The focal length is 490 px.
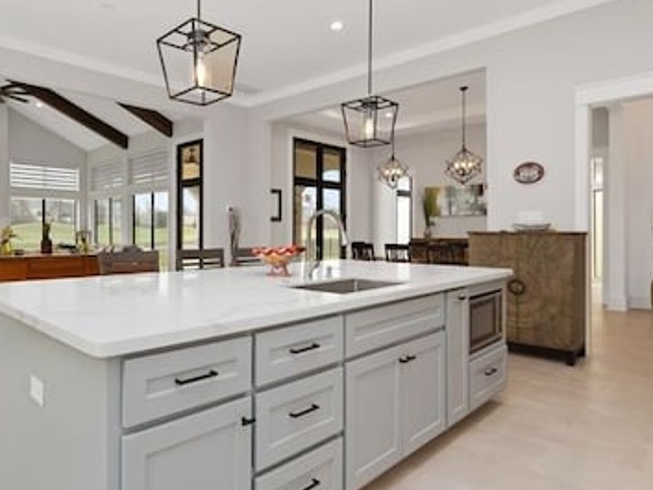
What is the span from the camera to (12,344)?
159 cm

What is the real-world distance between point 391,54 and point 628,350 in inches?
149

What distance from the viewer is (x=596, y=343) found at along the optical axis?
533 centimetres

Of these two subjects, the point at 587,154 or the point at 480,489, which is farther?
the point at 587,154

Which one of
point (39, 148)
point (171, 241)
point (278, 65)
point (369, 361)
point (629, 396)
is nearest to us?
point (369, 361)

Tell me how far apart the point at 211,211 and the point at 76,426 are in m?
6.20

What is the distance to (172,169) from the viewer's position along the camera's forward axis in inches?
339

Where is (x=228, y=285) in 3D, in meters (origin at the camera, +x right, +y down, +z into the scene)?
(-0.48, 0.19, 2.28)

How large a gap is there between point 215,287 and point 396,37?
166 inches

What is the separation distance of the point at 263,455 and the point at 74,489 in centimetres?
56

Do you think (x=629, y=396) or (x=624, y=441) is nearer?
(x=624, y=441)

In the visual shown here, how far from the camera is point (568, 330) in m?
4.36

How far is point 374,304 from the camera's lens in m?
2.03

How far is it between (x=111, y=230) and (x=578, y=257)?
31.9ft

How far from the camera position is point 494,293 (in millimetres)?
3270

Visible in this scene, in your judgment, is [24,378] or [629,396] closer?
[24,378]

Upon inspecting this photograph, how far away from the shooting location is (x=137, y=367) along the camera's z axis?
1.16 meters

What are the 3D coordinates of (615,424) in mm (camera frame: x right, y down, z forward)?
(1557, 1002, 3142)

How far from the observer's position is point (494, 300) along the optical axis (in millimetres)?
3271

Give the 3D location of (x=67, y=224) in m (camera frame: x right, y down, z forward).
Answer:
(-6.56, -0.52, 11.39)

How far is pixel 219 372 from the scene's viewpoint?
138 cm

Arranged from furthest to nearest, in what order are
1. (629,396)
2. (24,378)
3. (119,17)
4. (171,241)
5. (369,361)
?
1. (171,241)
2. (119,17)
3. (629,396)
4. (369,361)
5. (24,378)

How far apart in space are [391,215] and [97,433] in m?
9.90
